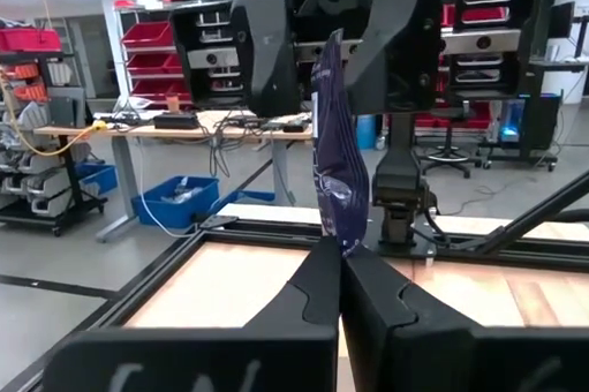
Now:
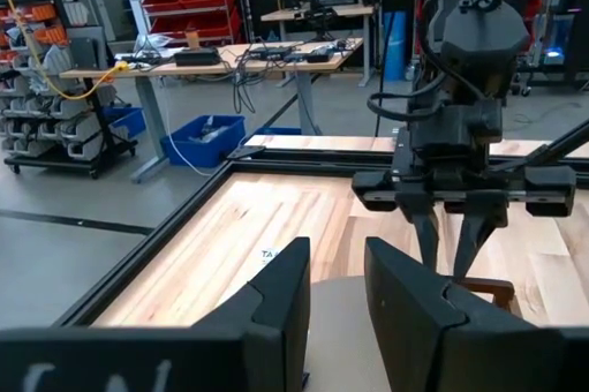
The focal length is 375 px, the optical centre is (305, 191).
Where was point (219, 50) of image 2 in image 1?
[198, 115]
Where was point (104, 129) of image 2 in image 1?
[73, 186]
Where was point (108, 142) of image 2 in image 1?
[77, 199]
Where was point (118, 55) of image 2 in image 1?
[96, 115]
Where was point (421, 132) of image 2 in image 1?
moved
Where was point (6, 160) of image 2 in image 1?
out of view
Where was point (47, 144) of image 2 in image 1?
[10, 199]
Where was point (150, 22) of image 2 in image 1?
[132, 84]
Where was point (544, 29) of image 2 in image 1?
[500, 110]
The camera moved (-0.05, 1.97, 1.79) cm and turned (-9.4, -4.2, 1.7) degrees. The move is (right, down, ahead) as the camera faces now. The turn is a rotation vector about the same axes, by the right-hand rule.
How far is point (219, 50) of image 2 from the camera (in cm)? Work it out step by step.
Match in image 1: (198, 115)
Lens distortion: small
Corrected for the turn = (198, 115) rotated by (9.4, 4.2, -1.7) degrees = (220, 53)
Disparity in y = 53 - 50 = 3 px, too small to triangulate
Depth by eye: about 229.5 cm
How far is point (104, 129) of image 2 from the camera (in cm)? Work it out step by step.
Match in image 1: (73, 186)
Lens distortion: small
Corrected for the turn = (73, 186) rotated by (9.4, 4.2, -1.7) degrees = (106, 132)
Disparity in y = 132 - 129 = 3 px, too small to triangulate
Depth by eye: about 278.7 cm
